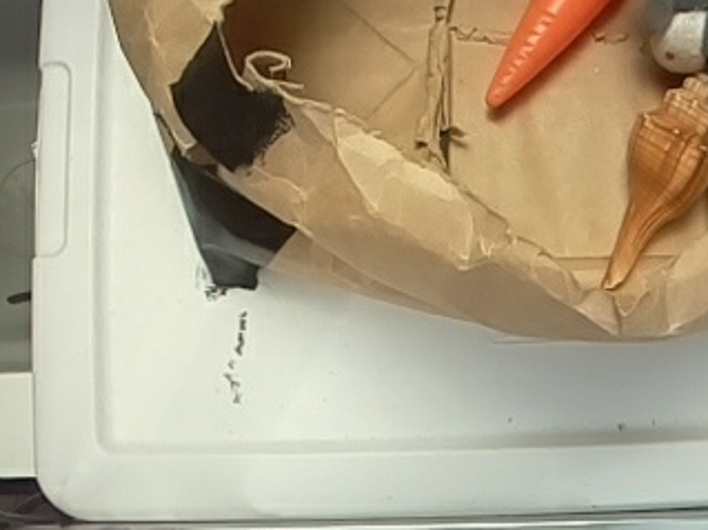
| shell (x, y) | x=664, y=169 |
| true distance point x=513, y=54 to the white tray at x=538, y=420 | 14 cm |
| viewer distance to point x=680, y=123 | 25 cm |
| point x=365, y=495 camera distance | 27 cm |
